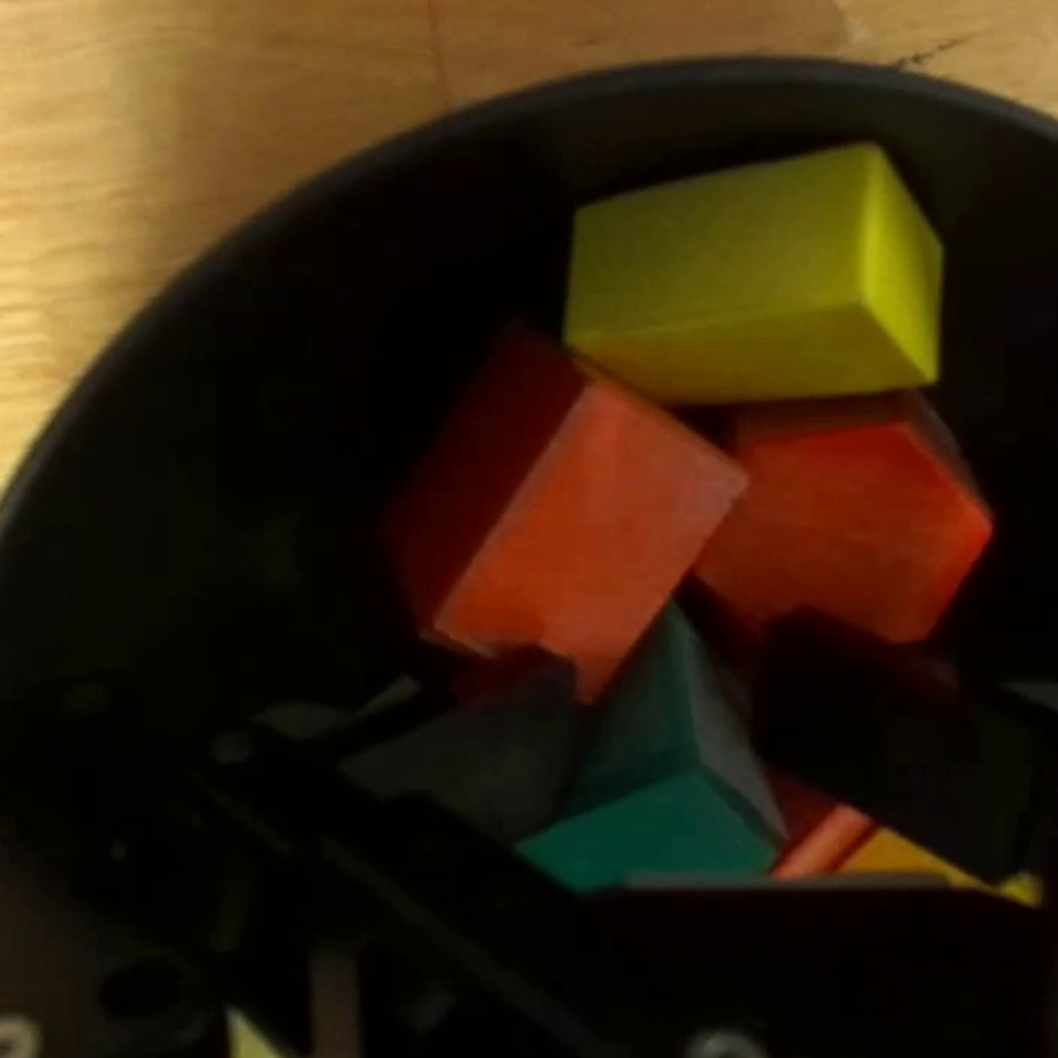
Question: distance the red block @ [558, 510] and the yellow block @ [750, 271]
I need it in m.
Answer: Estimated: 0.038 meters.

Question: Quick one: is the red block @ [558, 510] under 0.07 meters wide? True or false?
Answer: True.

